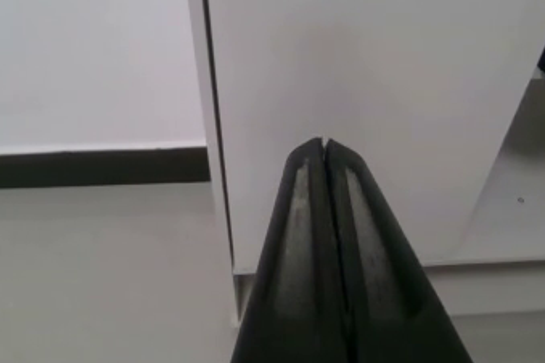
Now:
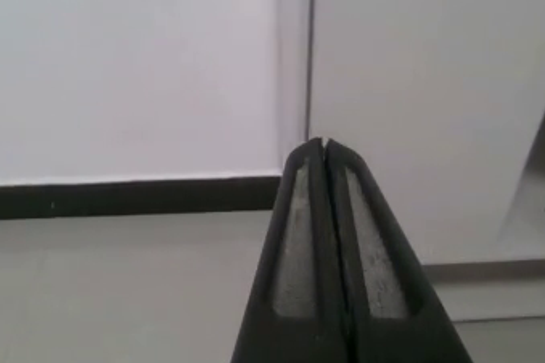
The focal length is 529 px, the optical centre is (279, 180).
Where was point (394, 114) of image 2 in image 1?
[317, 111]
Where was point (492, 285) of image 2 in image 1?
[455, 278]
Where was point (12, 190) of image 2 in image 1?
out of view
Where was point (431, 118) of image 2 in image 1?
[366, 114]
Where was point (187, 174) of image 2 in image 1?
[117, 146]
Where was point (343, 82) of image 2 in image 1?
[245, 73]
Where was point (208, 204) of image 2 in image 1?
[144, 179]
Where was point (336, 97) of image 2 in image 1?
[239, 91]
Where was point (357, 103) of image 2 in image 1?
[268, 98]
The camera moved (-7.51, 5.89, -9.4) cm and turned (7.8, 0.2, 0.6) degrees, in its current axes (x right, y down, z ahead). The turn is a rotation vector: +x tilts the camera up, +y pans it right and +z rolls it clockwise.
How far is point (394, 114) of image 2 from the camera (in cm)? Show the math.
Match in image 1: (317, 111)
Lens distortion: small
Corrected for the turn = (317, 111) rotated by (-7.8, -0.2, -0.6) degrees = (314, 183)
Disparity in x = 314 - 394 = -80 px
Pixels from centre = 314 - 279 = 35 px
Depth = (focal length * move right - pixels from centre * move ahead) / disparity = (529 * (-7.51) - 35 * (-9.4)) / (-80) = (-3972.79 - (-329)) / (-80) = -3643.79 / (-80) = 45.5 cm
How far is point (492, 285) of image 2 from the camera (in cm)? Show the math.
Match in image 1: (455, 278)
Lens distortion: small
Corrected for the turn = (455, 278) rotated by (-7.8, -0.2, -0.6) degrees = (461, 353)
Disparity in y = 353 - 285 = 68 px
Pixels from centre = 353 - 180 = 173 px
Depth = (focal length * move down - pixels from centre * move ahead) / disparity = (529 * 5.89 - 173 * (-9.4)) / 68 = (3115.81 - (-1626.2)) / 68 = 4742.01 / 68 = 69.7 cm
